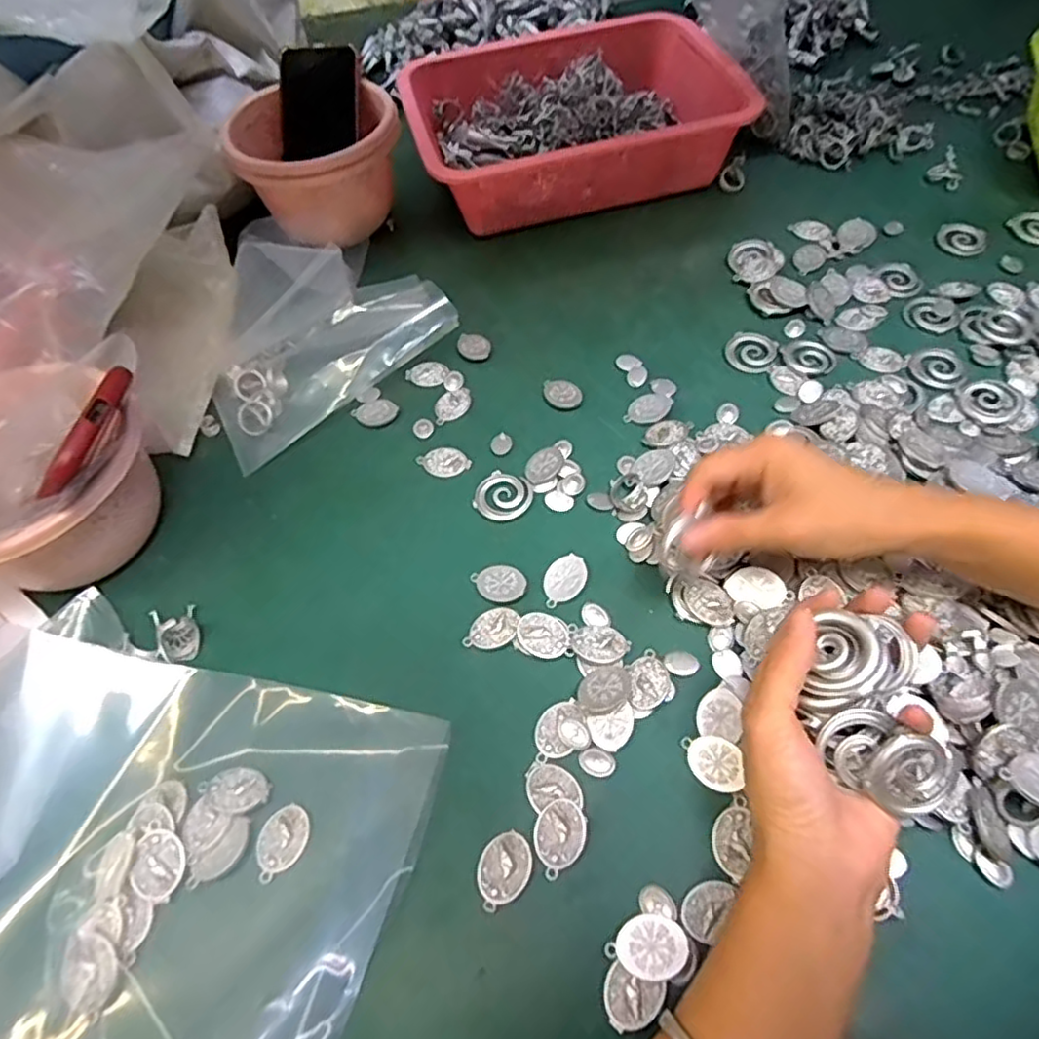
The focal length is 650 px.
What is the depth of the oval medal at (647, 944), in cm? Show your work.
Edges: (614, 948), (690, 948)
Real size: about 3.5 cm
Apparent size = 690 - 614 = 76 px
Depth = focal length * real size / apparent size = 650 * 3.5 / 76 = 29.9 cm
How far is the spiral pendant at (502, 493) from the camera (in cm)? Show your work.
Edges: (473, 497), (533, 497)
Real size: about 4.1 cm
Apparent size = 533 - 473 = 60 px
Depth = focal length * real size / apparent size = 650 * 4.1 / 60 = 44.4 cm
